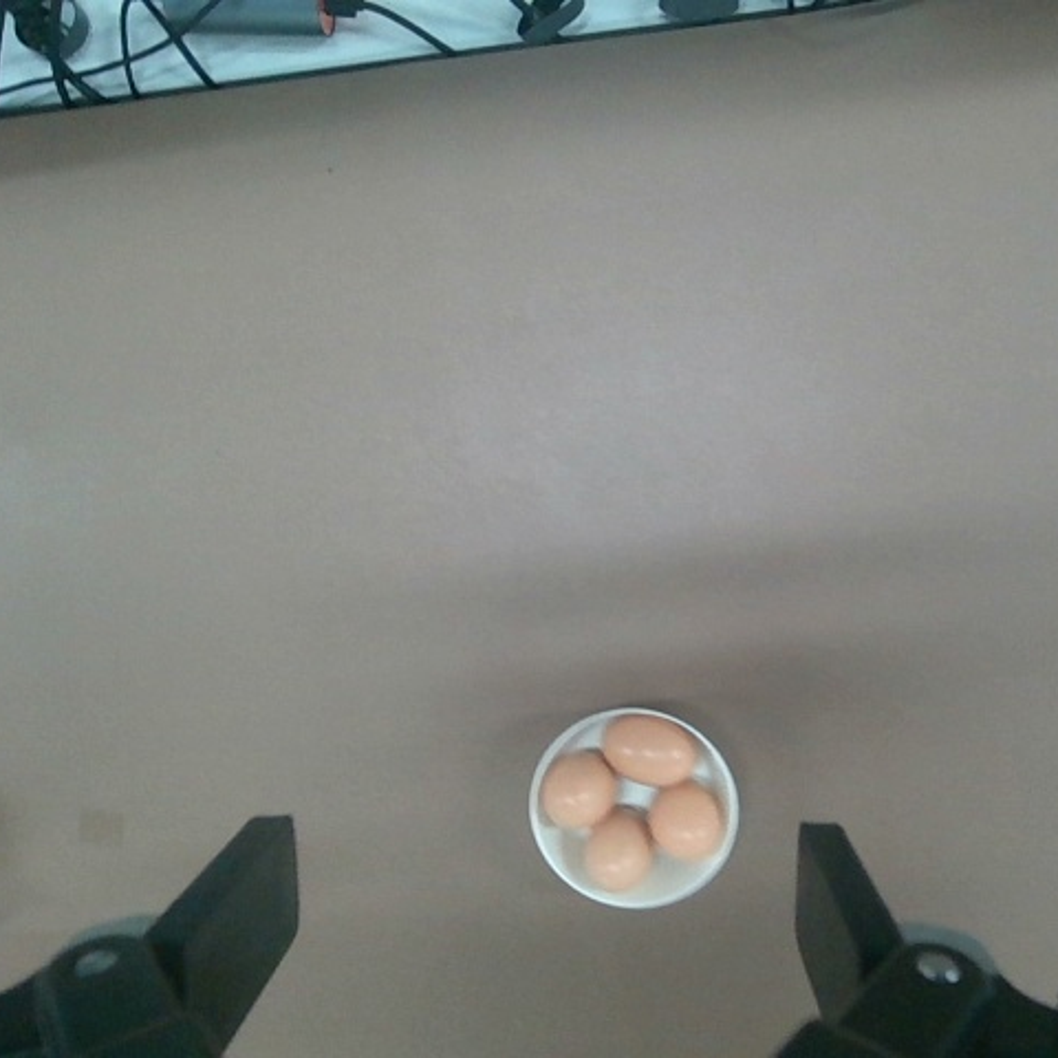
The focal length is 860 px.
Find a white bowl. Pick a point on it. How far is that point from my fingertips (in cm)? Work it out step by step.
Where the fingertips would meet: at (555, 843), depth ~ 16.4 cm
White bowl: at (547, 843), depth ~ 50.3 cm
Ahead = object depth - fingertip depth = 50.3 - 16.4 = 33.9 cm
Right of the fingertips ~ -2.7 cm
Down from the fingertips ~ 12.4 cm
Total distance = sqrt(ahead**2 + right**2 + down**2) = sqrt(33.9**2 + (-2.7)**2 + 12.4**2) = 36.2 cm
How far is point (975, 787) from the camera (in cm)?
53.3
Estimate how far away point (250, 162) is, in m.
0.525
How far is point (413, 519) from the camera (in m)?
0.536
